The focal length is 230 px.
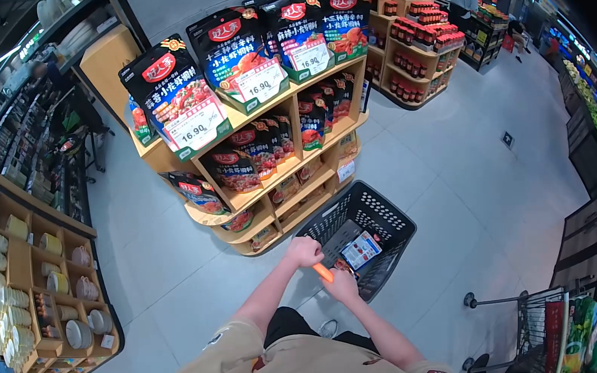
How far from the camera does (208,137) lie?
1.850 ft

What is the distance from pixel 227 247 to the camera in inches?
58.36

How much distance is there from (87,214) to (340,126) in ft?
9.636

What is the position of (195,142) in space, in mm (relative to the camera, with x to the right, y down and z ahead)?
(-262, -119, 550)

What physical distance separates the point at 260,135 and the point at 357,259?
93.4 centimetres

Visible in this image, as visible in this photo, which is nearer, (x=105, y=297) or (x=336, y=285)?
(x=336, y=285)

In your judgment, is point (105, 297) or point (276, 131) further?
point (105, 297)

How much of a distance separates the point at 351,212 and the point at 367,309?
3.243ft

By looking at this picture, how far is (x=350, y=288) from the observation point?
51.8 centimetres

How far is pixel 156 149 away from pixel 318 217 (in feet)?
2.277

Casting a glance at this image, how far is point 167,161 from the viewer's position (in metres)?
0.684

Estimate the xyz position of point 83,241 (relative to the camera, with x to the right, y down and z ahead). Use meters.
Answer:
(-2.108, 0.473, 1.488)

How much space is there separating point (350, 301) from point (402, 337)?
16.1cm

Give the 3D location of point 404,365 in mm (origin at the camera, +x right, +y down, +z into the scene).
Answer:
(203, 314, 293)

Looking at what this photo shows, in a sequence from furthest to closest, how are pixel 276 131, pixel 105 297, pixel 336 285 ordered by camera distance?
pixel 105 297, pixel 276 131, pixel 336 285

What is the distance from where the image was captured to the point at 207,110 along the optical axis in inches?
20.69

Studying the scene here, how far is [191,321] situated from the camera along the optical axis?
1.235 metres

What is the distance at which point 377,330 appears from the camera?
38.8cm

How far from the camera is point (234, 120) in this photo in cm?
61.3

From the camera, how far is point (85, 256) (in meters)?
1.409

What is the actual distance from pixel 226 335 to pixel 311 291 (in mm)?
1209

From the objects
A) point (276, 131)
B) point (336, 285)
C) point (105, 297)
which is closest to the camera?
point (336, 285)
